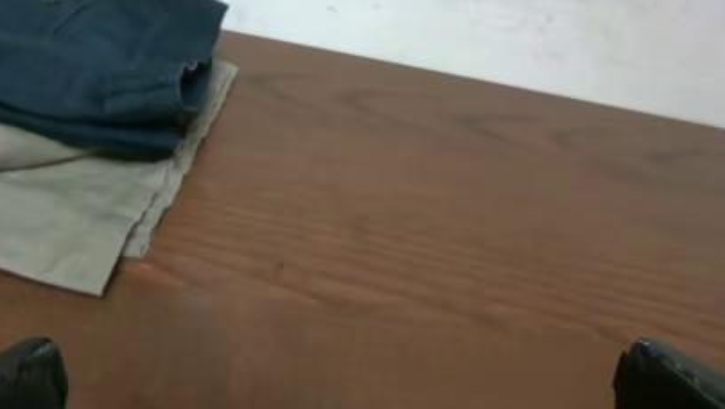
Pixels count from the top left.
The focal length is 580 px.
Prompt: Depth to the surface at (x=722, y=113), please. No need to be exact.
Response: 66 cm

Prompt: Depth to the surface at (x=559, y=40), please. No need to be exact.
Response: 60 cm

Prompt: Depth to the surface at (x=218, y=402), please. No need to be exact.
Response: 26 cm

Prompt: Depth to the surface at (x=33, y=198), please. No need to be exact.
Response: 30 cm

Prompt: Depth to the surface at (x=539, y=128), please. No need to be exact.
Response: 56 cm

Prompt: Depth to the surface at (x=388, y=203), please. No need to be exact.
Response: 41 cm

